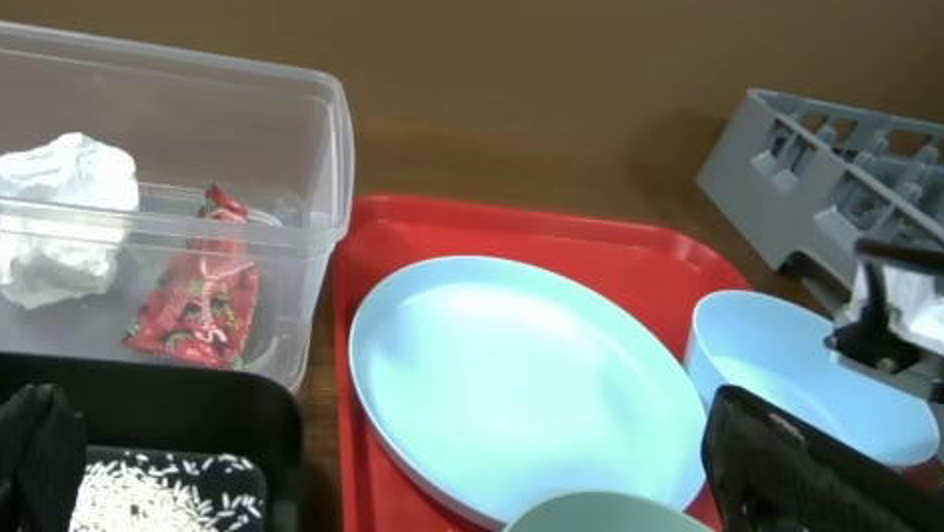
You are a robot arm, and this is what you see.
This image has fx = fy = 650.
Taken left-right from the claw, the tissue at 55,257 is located 0.168 metres left.
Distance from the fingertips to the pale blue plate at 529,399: 0.267 metres.
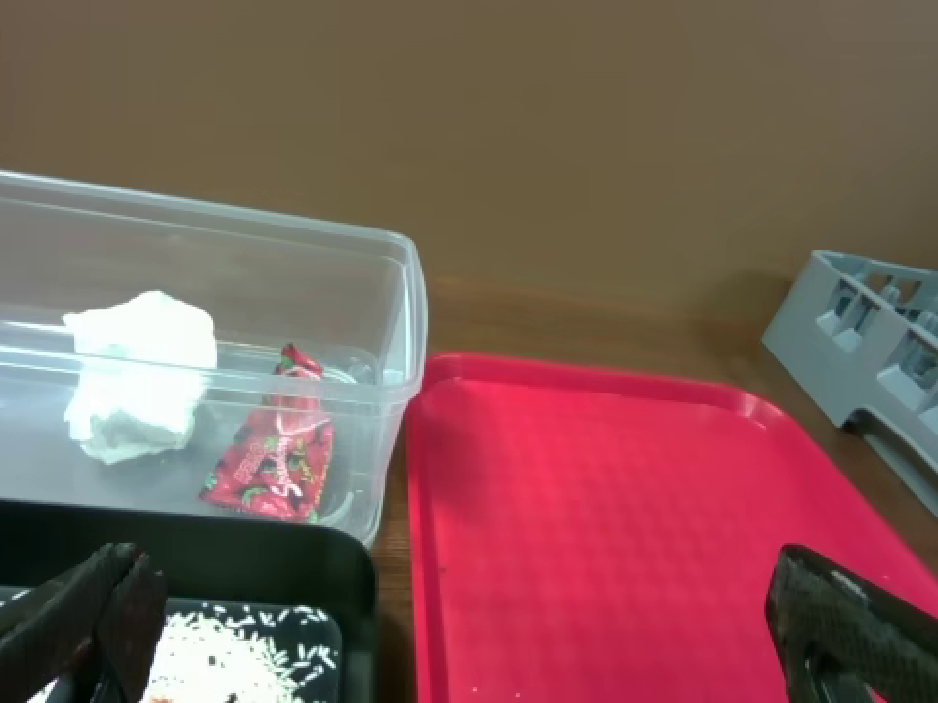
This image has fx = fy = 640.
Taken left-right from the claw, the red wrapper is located 0.101 metres left.
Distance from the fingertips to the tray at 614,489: 0.315 metres.
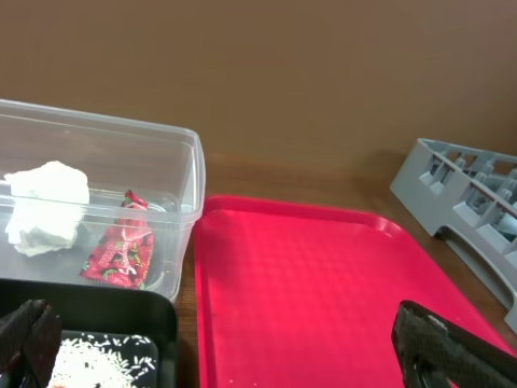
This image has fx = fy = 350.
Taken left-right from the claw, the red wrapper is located 0.101 metres left.
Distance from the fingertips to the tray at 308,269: 0.316 metres.
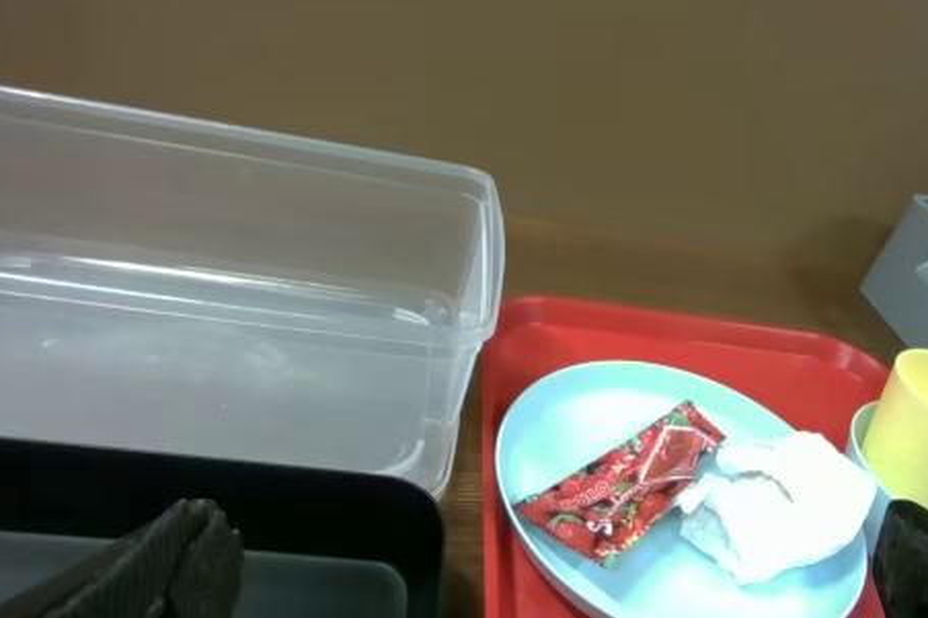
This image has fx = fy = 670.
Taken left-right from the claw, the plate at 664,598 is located 0.047 metres right.
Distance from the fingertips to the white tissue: 0.241 metres.
